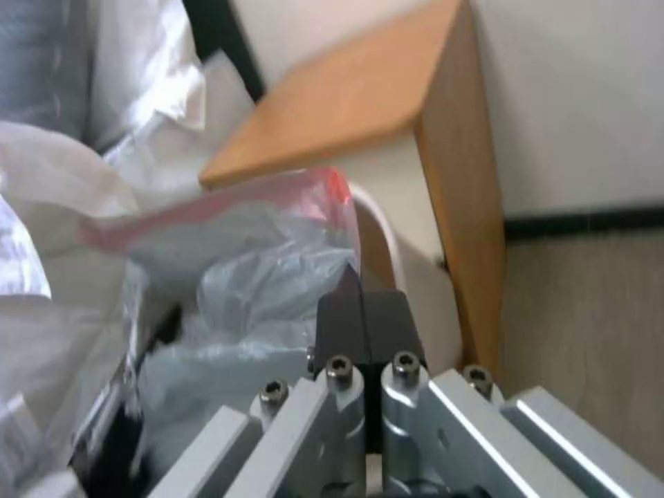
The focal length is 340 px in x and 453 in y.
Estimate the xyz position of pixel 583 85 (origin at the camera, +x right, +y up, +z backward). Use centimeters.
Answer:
(41.7, 20.3, -55.8)

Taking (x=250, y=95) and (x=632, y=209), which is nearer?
(x=632, y=209)

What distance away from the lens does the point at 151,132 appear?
57.8cm

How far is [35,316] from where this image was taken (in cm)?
39.1

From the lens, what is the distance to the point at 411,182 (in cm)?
39.6

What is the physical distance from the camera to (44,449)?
0.395m

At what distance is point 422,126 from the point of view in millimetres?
349

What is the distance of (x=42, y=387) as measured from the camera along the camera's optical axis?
0.389 metres

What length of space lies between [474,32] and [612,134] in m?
0.273

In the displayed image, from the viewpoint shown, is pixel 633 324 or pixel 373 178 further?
pixel 633 324

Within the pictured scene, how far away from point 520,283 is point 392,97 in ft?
1.572

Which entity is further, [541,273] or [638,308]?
[541,273]

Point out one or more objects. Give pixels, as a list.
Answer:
- bag [228, 256]
- bin [388, 241]

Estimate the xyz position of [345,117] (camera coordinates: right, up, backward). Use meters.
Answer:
(0.015, 0.123, -0.422)

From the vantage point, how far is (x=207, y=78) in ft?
2.253

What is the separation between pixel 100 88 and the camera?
62.4 cm

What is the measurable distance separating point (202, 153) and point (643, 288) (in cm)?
81.4

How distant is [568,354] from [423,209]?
0.379 m
